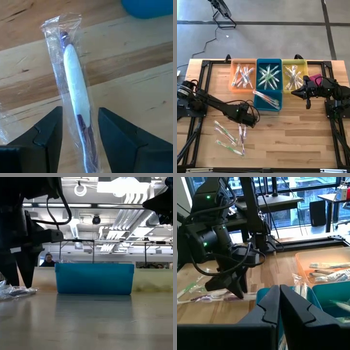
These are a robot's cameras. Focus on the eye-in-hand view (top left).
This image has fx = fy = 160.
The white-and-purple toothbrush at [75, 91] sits 17 mm from the gripper's fingertips.
